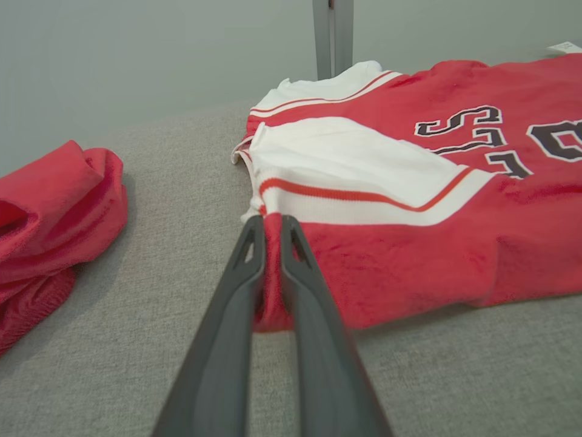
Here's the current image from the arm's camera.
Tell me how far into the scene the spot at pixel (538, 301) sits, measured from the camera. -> around 148 mm
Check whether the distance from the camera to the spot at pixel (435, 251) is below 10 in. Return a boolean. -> true
